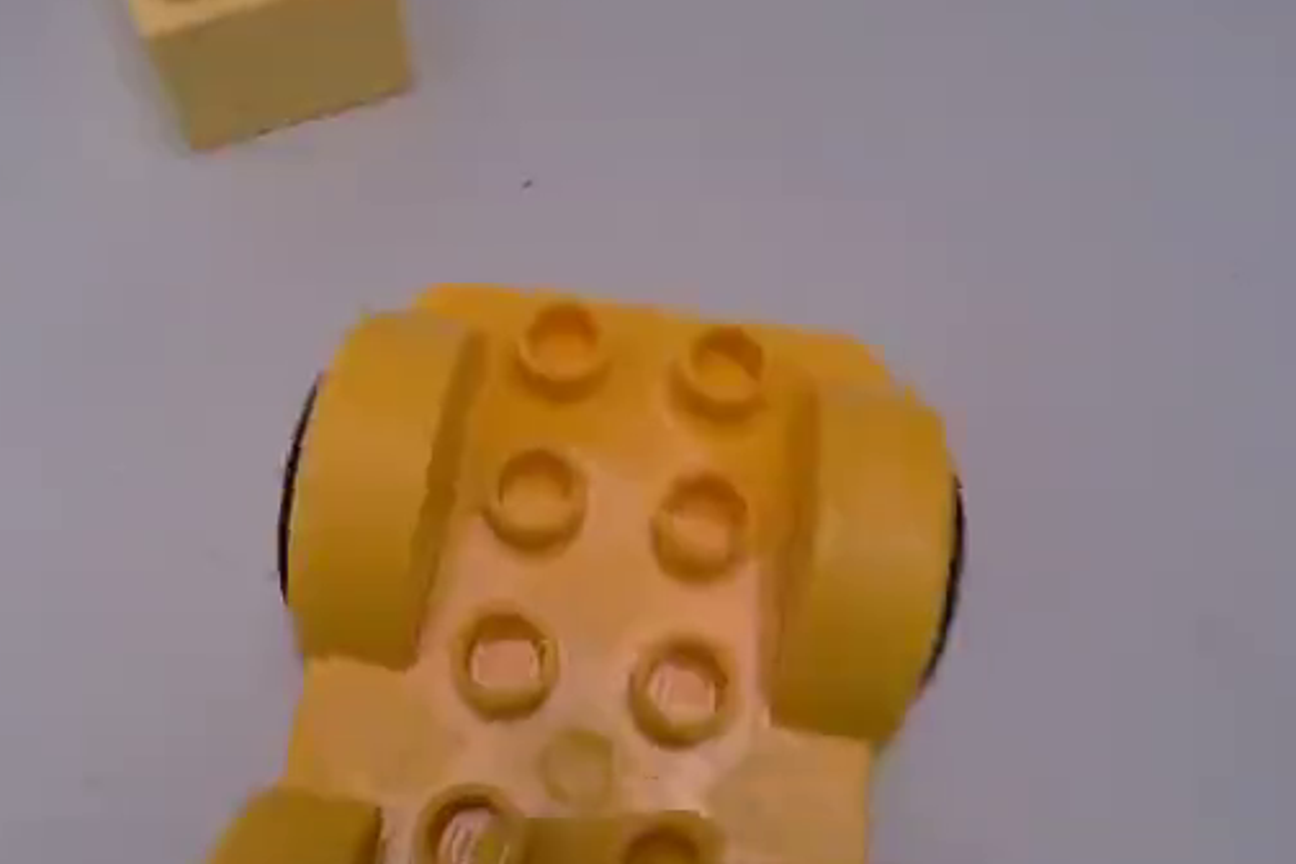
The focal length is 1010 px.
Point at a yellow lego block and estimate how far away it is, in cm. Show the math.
Position in the image: (263, 42)
Opposite edges: (150, 51), (405, 51)
Apparent size = 405 - 150 = 255 px
Actual size: about 3.2 cm
Depth = focal length * actual size / apparent size = 1010 * 3.2 / 255 = 12.7 cm
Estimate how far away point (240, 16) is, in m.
0.121
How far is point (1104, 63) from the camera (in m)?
0.143
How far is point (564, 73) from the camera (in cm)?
14.1
